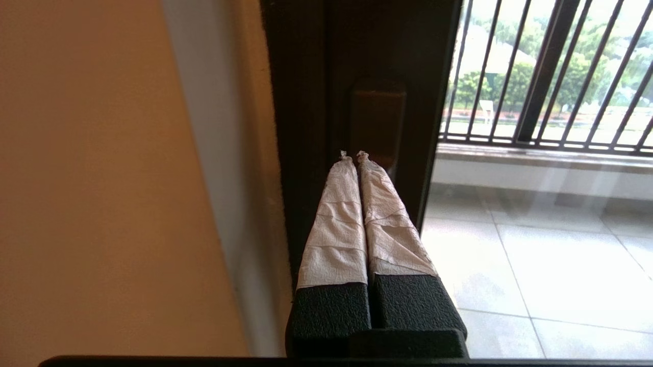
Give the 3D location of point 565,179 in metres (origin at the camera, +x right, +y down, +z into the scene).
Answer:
(1.360, -0.047, 1.896)

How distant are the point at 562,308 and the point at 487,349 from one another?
1.361 feet

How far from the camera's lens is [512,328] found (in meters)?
1.314

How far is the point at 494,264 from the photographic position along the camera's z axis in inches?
62.16

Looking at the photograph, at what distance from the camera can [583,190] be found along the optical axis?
1.896 metres

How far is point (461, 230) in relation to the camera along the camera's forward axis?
1.771 m

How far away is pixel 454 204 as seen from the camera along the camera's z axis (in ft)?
6.372

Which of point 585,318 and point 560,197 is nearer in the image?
point 585,318

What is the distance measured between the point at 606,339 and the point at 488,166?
984 mm

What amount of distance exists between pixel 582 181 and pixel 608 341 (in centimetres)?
94.8

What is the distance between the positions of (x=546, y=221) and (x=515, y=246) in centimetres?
30.8

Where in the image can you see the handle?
[377, 119]

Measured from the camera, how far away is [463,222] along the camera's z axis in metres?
1.821

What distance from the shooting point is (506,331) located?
1307mm

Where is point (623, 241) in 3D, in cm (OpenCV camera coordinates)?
(148.9, 27.4, 166.9)

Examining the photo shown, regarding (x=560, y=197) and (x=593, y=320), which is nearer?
(x=593, y=320)

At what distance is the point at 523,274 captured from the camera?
5.008 ft
